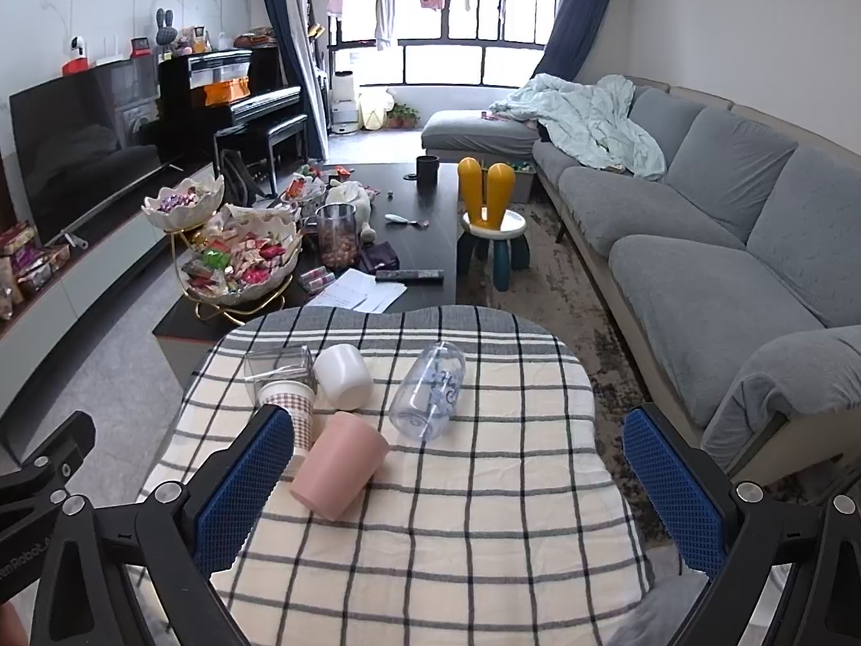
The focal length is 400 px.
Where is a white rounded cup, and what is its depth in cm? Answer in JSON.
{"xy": [343, 376], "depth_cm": 46.3}
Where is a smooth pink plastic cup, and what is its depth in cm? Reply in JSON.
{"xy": [339, 463], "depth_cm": 36.0}
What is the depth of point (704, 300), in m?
0.85
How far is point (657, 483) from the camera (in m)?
0.09
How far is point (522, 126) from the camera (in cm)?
247.7
